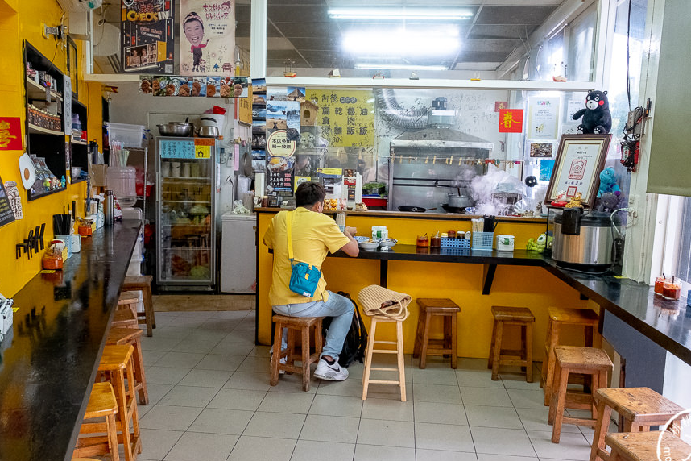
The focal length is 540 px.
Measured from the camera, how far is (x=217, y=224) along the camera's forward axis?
22.3 feet

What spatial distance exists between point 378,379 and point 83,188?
9.65 ft

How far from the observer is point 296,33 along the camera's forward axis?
482cm

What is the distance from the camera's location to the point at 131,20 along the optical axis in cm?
452

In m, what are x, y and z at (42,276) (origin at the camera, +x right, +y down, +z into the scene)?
(-1.70, 0.26, 3.04)

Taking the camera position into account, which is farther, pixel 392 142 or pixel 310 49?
pixel 392 142

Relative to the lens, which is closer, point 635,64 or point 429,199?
point 635,64

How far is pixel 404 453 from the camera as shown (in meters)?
2.91

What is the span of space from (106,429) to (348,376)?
6.71 feet

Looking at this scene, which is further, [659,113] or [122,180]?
[122,180]

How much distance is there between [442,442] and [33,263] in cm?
248

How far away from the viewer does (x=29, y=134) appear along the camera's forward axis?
3.43 m

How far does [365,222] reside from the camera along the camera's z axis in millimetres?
4577

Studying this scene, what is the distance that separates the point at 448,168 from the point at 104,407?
5.23m

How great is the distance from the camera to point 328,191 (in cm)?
482

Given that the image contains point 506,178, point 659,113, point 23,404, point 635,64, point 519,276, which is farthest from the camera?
point 506,178

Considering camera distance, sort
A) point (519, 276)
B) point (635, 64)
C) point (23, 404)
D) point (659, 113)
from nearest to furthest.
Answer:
1. point (23, 404)
2. point (659, 113)
3. point (635, 64)
4. point (519, 276)

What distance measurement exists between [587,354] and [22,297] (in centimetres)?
301

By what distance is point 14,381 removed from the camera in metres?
1.66

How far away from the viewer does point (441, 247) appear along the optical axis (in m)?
4.27

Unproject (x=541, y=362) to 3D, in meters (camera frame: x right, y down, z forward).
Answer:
(1.63, 1.09, 4.43)

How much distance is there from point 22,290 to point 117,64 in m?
4.40

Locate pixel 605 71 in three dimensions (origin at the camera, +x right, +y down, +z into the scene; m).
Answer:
(2.03, -1.24, 4.19)
